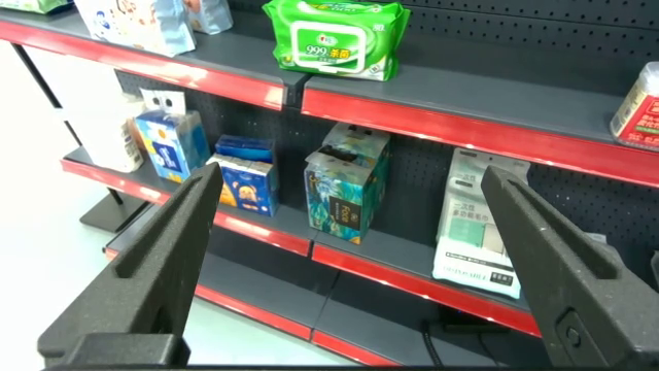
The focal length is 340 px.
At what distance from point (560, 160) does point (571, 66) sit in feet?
0.817

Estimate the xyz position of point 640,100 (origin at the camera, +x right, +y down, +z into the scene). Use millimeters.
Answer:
(358, -104, 394)

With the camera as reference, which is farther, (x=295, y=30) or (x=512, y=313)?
(x=512, y=313)

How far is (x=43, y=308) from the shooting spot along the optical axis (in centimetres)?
109.7

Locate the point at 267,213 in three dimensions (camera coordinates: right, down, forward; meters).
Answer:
(-0.153, 0.057, 0.815)

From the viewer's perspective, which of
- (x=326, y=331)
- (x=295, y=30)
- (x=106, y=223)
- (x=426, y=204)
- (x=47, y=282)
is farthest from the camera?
(x=106, y=223)

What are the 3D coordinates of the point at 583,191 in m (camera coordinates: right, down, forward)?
(0.555, 0.002, 0.746)

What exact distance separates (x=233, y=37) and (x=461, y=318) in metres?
0.955

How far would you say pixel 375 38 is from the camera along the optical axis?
0.483 m

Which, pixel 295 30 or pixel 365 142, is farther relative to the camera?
pixel 365 142

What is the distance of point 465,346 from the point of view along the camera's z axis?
956 mm

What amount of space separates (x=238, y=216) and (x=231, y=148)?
16.3cm

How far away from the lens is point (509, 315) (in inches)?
26.27

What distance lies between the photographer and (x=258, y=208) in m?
0.813

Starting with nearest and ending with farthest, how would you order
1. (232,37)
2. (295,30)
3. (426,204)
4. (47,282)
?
(295,30) < (232,37) < (426,204) < (47,282)

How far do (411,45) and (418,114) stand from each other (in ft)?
0.775

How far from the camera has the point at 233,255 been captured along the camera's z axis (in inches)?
44.80

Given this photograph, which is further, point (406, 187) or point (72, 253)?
point (72, 253)

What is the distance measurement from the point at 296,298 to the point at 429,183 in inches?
20.65

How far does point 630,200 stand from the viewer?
722mm

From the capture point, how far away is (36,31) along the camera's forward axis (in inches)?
26.55

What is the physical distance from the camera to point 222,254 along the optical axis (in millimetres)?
1139

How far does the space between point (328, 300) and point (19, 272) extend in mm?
1106
